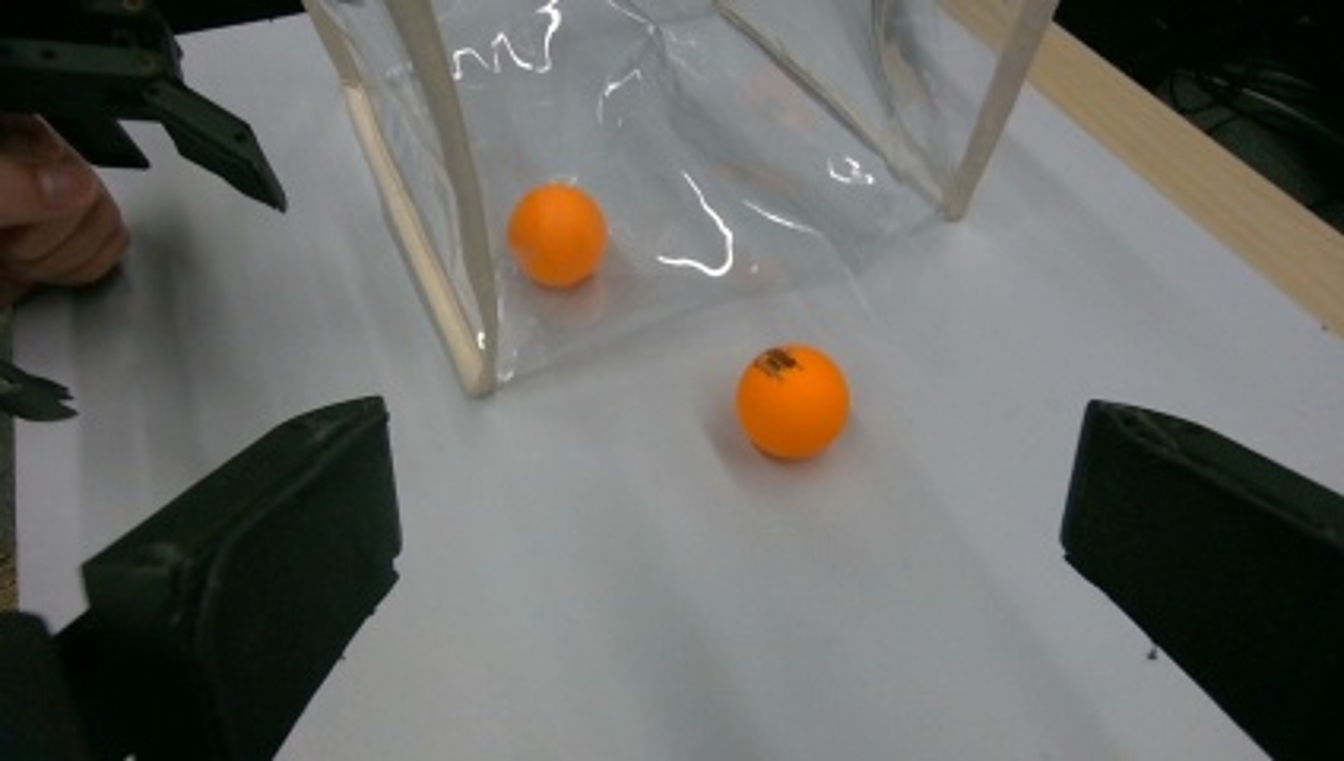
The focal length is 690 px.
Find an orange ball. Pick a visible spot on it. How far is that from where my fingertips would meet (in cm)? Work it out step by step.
Where the fingertips would meet: at (725, 419), depth ≈ 11.2 cm
Orange ball: at (556, 226), depth ≈ 26.3 cm
Ahead = object depth - fingertip depth = 26.3 - 11.2 = 15.1 cm
Right of the fingertips ≈ -5.3 cm
Down from the fingertips ≈ -6.5 cm
Distance = √(ahead² + right² + down²) = √(15.1² + (-5.3)² + (-6.5)²) = 17.3 cm
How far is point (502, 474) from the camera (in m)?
0.25
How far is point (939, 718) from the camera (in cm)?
21.1
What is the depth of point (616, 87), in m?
0.36
